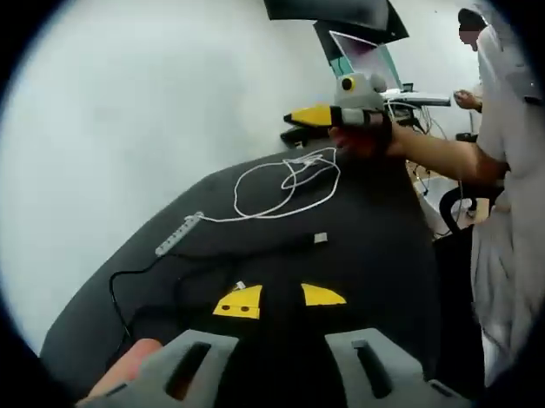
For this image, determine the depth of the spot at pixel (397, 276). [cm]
Approximately 10cm.
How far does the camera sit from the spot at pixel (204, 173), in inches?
That's 29in.
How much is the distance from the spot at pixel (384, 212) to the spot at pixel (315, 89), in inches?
Straight line: 79in.
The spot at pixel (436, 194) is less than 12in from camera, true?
no
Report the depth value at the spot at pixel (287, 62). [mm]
Somewhere near 1436mm.
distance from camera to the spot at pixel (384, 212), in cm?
Estimated at 17cm.
